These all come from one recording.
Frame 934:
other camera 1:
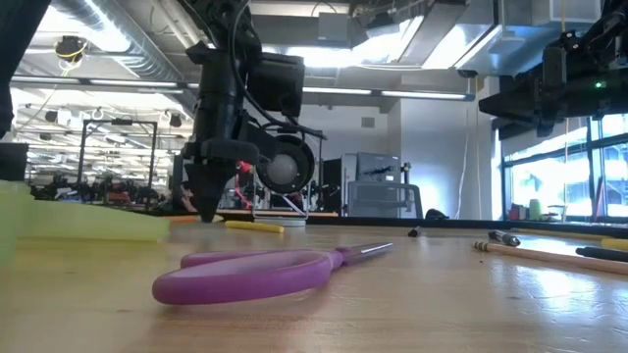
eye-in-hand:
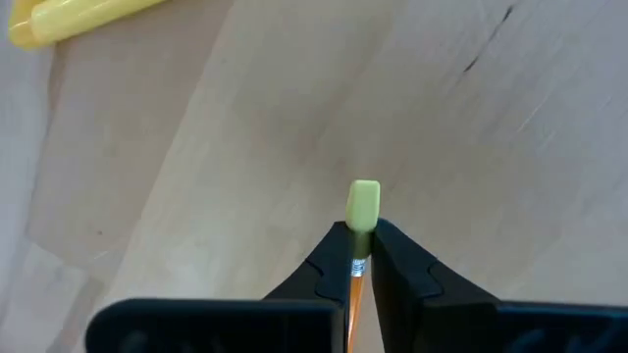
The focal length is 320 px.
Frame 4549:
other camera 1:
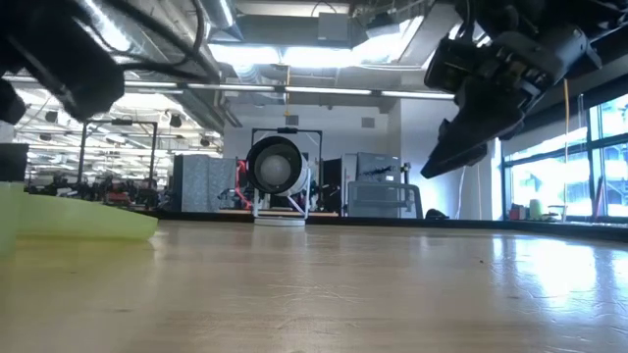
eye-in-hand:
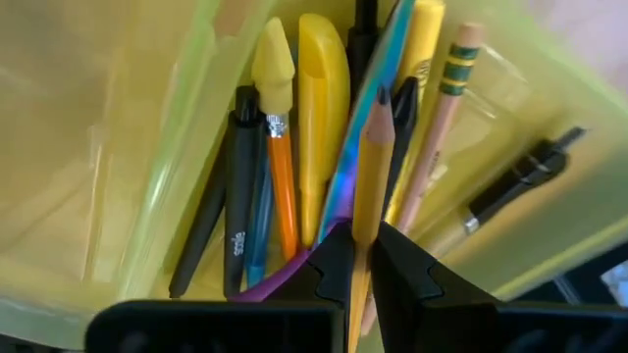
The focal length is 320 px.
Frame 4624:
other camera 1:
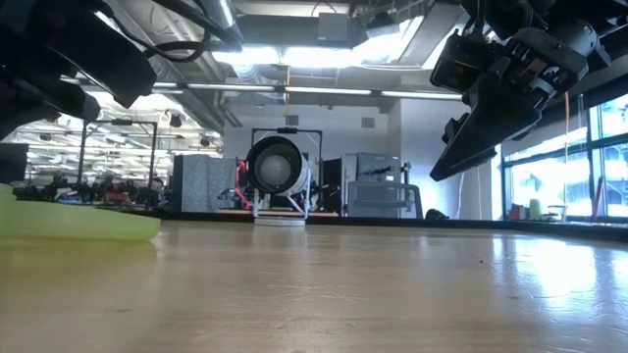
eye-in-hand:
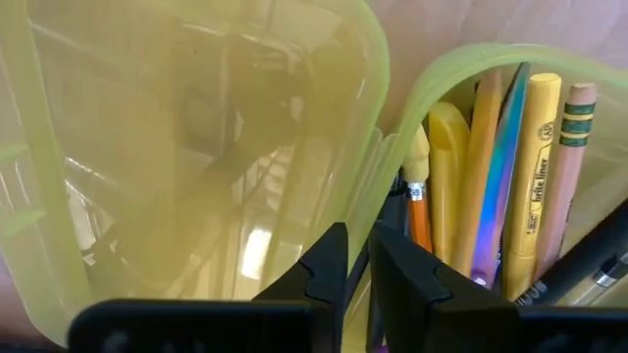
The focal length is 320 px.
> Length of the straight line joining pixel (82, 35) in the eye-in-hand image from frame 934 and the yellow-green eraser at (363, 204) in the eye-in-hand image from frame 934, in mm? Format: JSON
{"result_mm": 116}
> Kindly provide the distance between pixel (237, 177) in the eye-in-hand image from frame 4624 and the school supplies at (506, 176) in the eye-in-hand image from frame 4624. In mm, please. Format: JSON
{"result_mm": 104}
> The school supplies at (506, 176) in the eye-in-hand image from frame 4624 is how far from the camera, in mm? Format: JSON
{"result_mm": 109}
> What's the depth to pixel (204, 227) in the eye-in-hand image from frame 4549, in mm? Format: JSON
{"result_mm": 140}
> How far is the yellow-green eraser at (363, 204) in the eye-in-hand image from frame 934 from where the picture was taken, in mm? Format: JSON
{"result_mm": 99}
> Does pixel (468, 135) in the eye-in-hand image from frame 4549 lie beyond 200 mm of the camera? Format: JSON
{"result": false}
